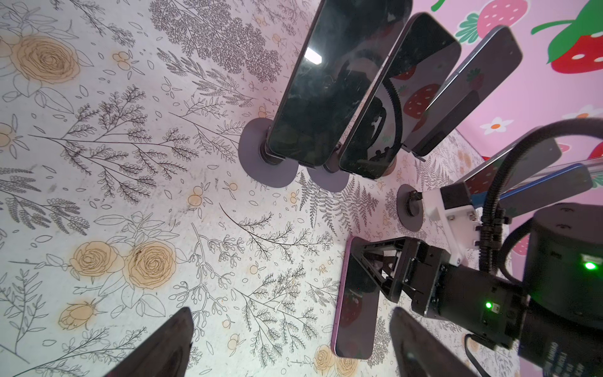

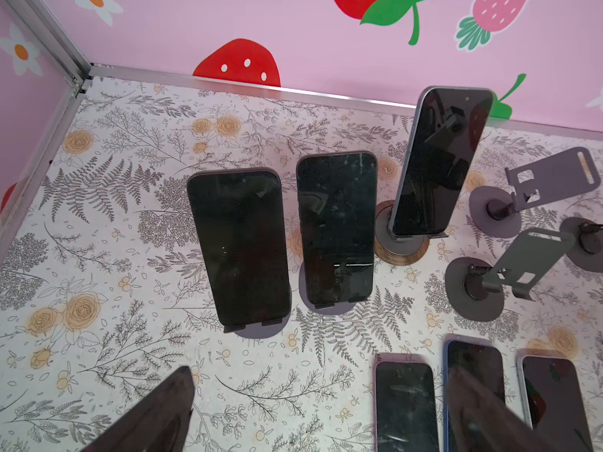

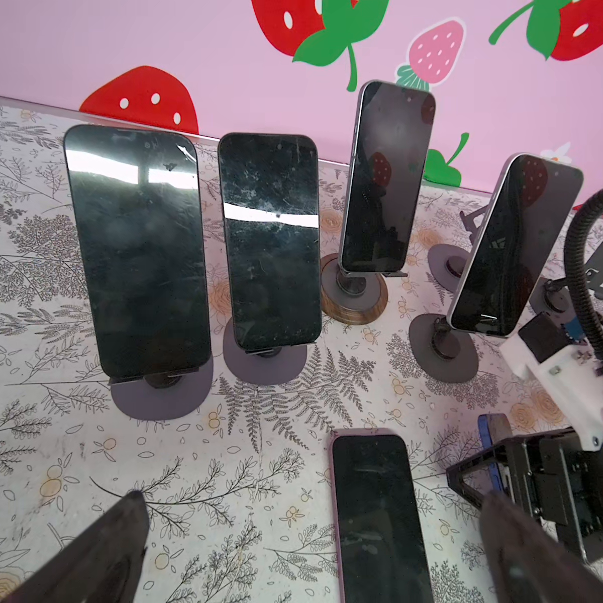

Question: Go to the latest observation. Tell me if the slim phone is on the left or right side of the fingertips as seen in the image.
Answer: Left

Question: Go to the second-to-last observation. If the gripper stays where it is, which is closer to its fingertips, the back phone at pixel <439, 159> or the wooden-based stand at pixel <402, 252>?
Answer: The back phone

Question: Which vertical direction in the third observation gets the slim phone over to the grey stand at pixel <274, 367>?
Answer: Down

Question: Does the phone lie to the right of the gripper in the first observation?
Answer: Yes

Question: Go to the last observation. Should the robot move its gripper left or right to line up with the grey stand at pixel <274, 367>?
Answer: Left

